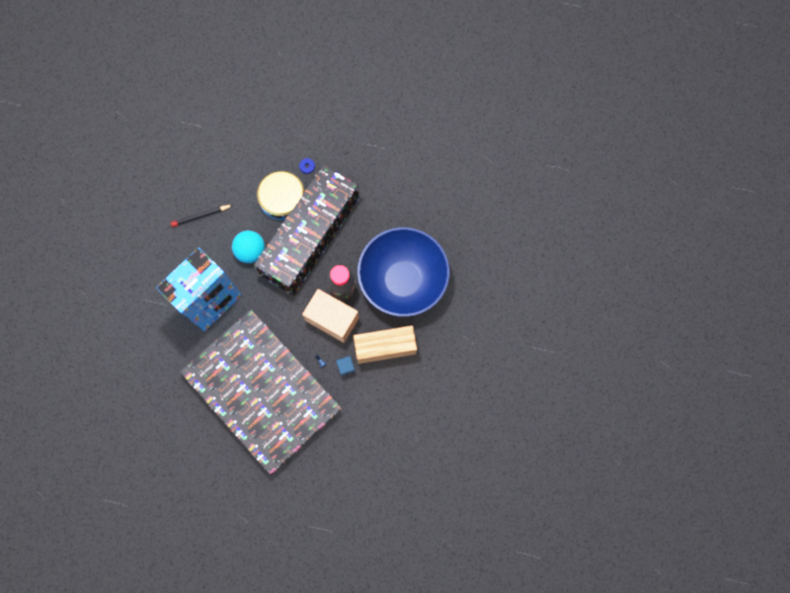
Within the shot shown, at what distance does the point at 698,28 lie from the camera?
150.8 cm

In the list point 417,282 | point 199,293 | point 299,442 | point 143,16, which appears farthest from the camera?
point 143,16

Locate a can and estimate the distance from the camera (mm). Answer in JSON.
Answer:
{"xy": [279, 194], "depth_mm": 1382}

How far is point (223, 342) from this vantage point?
4.355 ft

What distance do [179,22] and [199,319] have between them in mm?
615

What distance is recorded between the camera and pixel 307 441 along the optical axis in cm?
131.5

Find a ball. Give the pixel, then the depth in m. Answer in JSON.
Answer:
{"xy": [248, 246], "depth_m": 1.337}

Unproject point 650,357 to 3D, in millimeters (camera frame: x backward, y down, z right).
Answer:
(-1357, 107, 450)

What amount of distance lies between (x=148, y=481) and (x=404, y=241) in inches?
23.66

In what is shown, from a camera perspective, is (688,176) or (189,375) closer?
(189,375)

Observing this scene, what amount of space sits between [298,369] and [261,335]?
3.48 inches

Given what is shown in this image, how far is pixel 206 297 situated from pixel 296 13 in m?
0.625

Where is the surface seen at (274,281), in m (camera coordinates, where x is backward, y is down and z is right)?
(-1.346, -0.027, -0.212)

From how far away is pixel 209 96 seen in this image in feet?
4.798

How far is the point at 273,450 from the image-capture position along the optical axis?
4.220ft

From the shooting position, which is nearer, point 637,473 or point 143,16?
point 637,473

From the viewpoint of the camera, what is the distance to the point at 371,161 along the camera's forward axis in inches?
56.52

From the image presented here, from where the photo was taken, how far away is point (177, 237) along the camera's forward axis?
139.7 cm

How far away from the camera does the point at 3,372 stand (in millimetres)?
1338
